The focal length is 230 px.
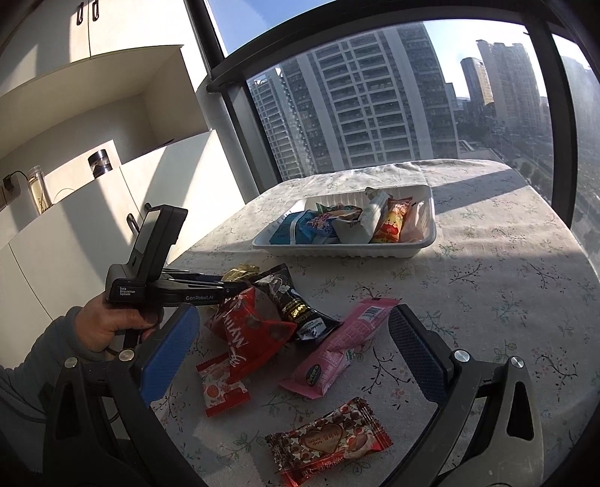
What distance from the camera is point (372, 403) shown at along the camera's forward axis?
0.430ft

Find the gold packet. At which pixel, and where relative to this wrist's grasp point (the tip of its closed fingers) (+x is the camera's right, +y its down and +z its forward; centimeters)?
(242, 271), offset (-7.4, 0.8, 20.4)

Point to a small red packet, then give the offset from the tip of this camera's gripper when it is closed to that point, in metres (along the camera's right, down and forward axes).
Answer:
(221, 390), offset (-0.062, 0.093, 0.034)

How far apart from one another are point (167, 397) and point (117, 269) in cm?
14.9

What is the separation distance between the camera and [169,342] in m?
0.075

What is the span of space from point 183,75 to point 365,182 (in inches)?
30.18

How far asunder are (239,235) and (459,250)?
43.7cm

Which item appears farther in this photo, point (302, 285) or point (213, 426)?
point (302, 285)

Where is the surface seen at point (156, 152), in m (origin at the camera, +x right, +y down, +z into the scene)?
(-0.401, -0.261, 0.568)

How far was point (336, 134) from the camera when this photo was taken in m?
0.725

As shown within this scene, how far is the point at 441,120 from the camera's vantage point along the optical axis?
52.1 centimetres

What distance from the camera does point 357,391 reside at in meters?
0.145

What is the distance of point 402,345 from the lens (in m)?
0.089

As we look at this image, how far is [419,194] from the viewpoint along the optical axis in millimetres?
356

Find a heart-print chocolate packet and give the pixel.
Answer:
[330,442]

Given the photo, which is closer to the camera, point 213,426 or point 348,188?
point 213,426

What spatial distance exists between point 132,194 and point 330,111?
667 mm

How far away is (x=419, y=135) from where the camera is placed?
585mm

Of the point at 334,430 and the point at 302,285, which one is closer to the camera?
the point at 334,430

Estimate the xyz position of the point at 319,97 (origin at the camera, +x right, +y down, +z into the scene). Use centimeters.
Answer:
(9.1, -48.6, 67.6)
